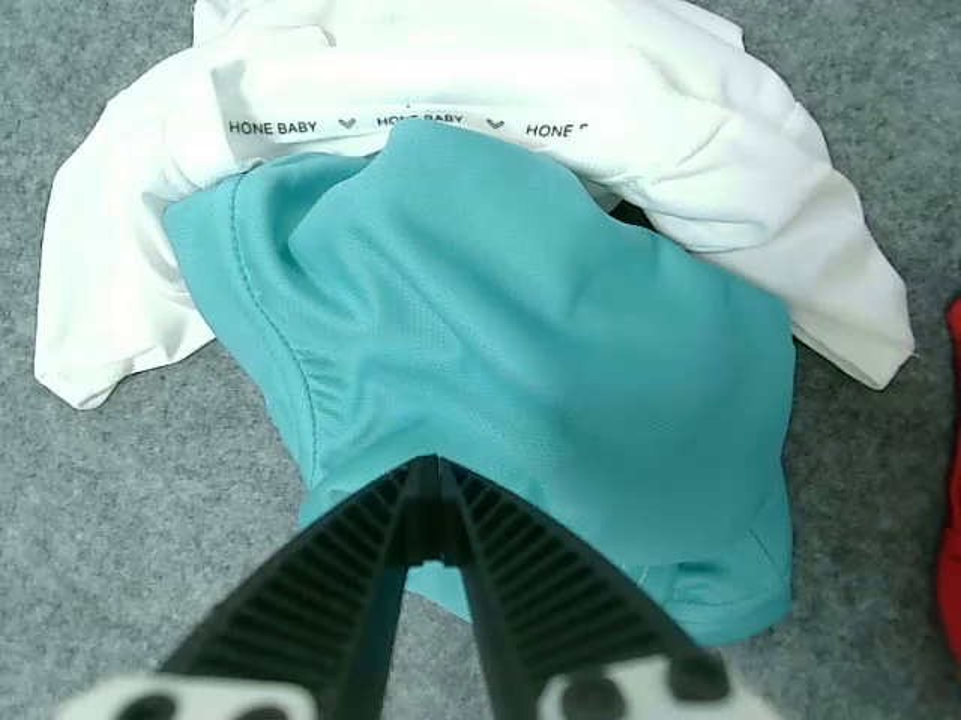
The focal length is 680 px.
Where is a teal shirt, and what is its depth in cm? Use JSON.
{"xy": [428, 296], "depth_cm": 17.5}
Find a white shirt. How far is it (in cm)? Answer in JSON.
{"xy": [641, 93], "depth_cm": 18.4}
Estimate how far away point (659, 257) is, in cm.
20.3
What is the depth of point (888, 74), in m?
0.234
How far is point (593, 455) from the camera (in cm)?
17.9
